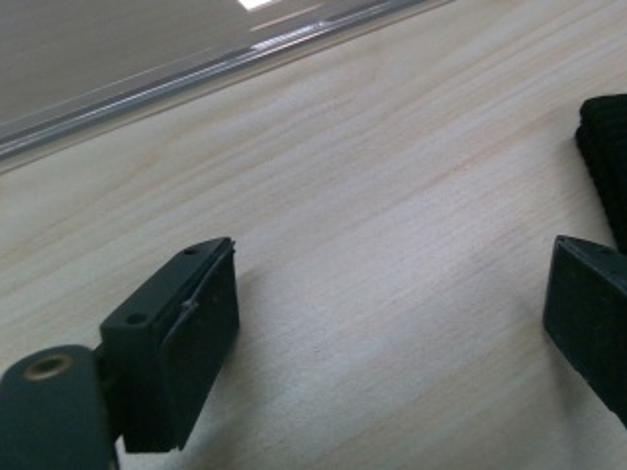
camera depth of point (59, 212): 120 mm
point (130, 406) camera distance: 63 mm
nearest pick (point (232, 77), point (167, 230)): Point (167, 230)
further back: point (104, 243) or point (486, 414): Point (104, 243)
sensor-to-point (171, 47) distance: 145 mm
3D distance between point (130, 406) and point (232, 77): 107 mm
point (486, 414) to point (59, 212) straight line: 121 mm
